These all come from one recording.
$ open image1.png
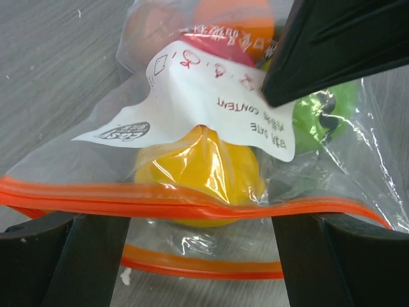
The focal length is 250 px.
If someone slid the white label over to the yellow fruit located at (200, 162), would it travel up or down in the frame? down
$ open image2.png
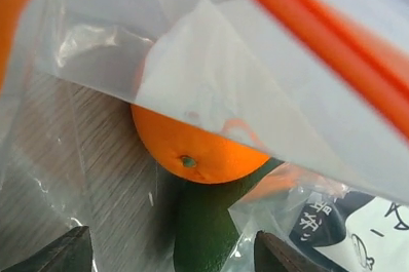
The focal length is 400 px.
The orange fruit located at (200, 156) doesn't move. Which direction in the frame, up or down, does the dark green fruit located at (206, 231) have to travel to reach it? up
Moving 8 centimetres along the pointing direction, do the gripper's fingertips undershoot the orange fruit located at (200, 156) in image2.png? no
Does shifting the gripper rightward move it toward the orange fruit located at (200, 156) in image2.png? yes
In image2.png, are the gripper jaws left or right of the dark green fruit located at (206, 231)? left
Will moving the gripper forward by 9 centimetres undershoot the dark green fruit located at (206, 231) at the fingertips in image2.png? no
